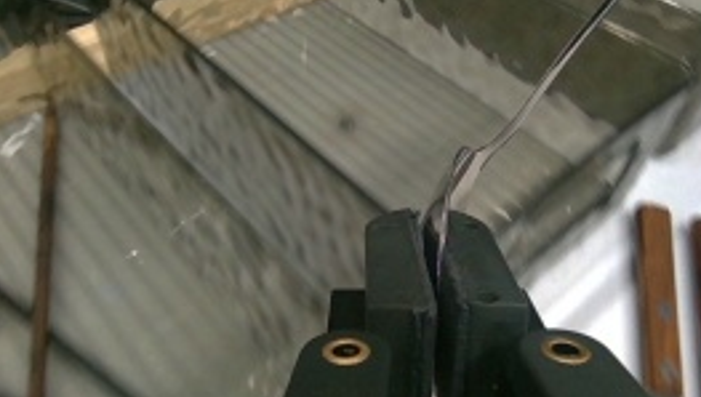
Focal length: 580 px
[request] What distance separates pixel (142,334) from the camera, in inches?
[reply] About 9 inches from the camera.
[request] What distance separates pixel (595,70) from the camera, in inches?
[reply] About 10 inches from the camera.
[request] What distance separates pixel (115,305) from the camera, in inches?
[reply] About 9 inches from the camera.
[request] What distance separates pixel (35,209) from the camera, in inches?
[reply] About 10 inches from the camera.
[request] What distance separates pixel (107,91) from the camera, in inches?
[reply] About 9 inches from the camera.
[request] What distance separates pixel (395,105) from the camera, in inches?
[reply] About 13 inches from the camera.
